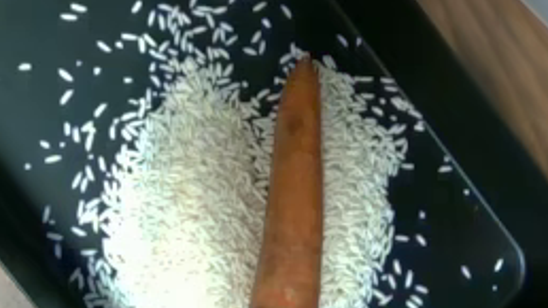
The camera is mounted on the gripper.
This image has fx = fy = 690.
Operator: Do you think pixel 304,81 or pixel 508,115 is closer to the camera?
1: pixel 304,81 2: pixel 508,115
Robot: 1
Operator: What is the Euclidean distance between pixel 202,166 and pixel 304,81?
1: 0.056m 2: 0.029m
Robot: 1
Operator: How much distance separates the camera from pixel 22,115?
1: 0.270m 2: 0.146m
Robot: 1
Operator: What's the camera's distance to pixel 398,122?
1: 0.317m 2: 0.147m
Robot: 1
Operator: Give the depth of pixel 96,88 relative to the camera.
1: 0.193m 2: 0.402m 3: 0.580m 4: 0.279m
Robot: 4
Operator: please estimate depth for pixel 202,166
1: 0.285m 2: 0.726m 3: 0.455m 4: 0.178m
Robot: 1
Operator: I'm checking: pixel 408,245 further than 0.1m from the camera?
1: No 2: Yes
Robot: 2
